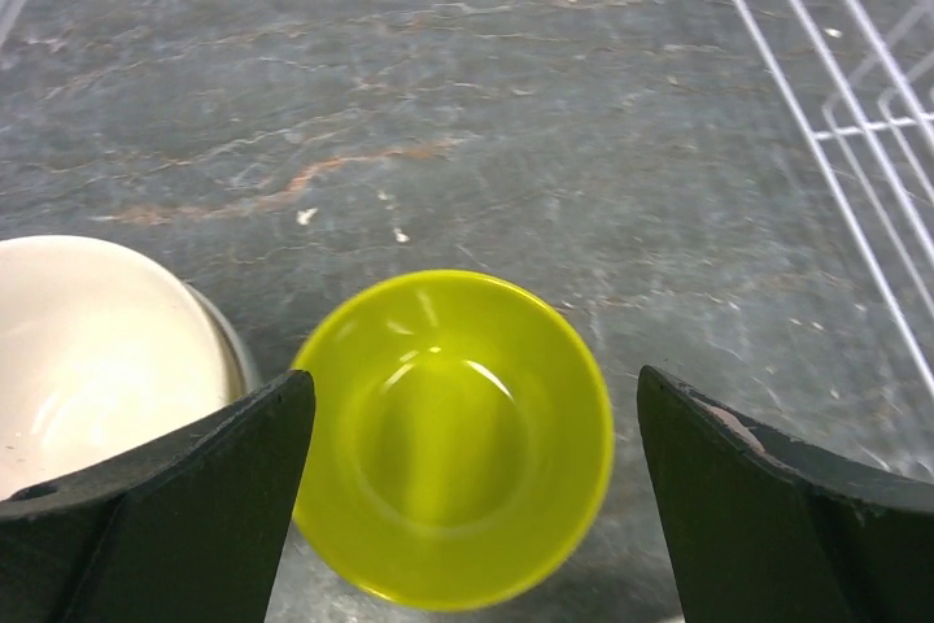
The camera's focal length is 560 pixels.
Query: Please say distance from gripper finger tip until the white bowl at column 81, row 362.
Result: 14.4 cm
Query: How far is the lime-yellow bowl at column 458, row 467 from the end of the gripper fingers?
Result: 8.7 cm
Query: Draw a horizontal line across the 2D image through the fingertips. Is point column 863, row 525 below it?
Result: yes
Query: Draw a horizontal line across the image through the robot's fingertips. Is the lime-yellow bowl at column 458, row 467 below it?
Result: yes
